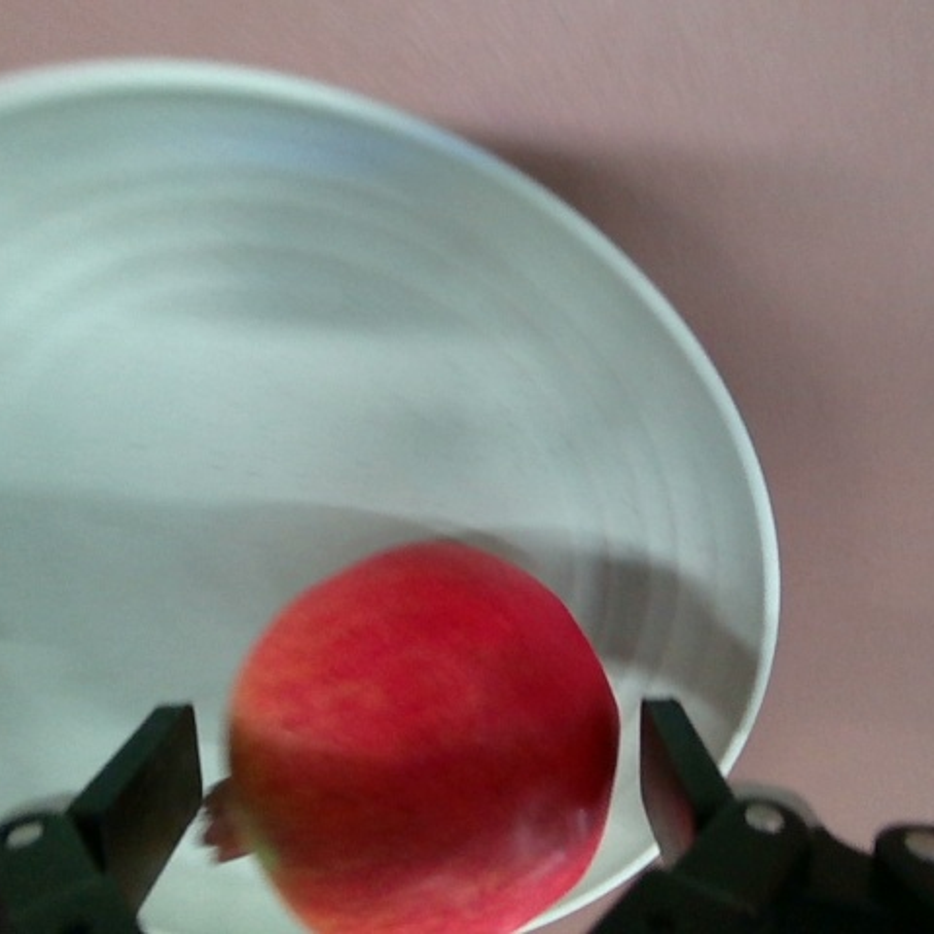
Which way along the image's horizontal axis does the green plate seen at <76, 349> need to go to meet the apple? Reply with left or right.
right
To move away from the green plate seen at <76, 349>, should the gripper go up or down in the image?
down
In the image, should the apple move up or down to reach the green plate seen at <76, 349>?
up
